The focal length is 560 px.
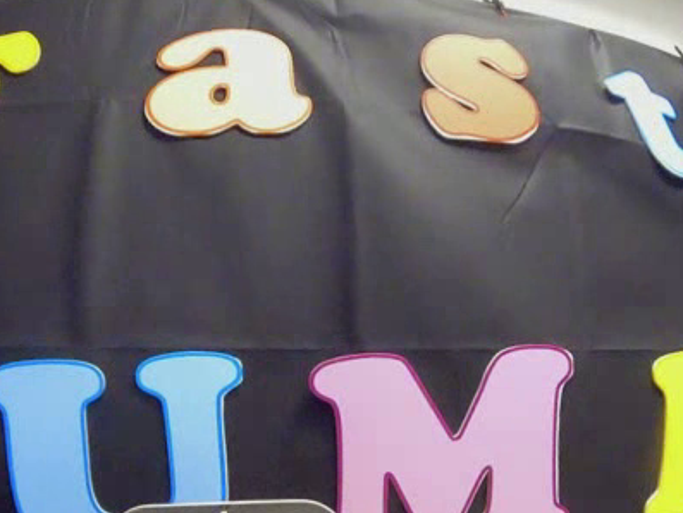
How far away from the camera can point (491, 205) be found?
0.78m

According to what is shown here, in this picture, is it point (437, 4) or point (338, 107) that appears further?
point (437, 4)

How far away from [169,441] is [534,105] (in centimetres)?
81.0

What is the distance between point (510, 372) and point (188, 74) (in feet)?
2.23

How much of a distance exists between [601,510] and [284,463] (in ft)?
1.54

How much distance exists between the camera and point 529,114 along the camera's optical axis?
85.7cm

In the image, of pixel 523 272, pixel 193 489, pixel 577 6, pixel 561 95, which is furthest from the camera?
pixel 577 6

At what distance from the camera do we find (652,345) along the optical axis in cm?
73.5

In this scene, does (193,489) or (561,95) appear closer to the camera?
(193,489)

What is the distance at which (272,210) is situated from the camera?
0.74 meters

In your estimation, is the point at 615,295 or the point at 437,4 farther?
the point at 437,4

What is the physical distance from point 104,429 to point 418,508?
1.378 feet

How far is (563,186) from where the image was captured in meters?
0.81

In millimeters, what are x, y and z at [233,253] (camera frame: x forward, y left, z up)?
(711, 140, 6)

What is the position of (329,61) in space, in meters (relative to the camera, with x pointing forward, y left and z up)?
(0.846, 0.010, 0.362)

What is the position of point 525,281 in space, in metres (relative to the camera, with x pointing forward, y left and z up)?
(0.745, -0.259, -0.031)

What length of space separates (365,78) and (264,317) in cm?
46.5

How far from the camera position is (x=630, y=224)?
0.81 m

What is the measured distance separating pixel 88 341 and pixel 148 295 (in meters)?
0.10

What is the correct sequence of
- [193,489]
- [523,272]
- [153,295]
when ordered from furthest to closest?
[523,272] > [153,295] > [193,489]

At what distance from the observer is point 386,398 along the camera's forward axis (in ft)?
2.19

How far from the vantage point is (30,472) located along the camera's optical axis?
561 millimetres

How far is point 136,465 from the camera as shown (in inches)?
23.32
